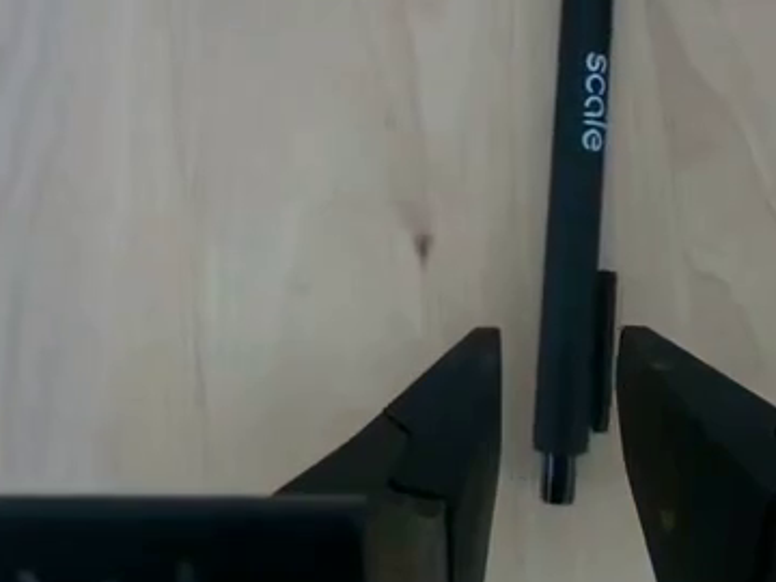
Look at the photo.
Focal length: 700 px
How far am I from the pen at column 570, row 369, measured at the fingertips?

14 millimetres

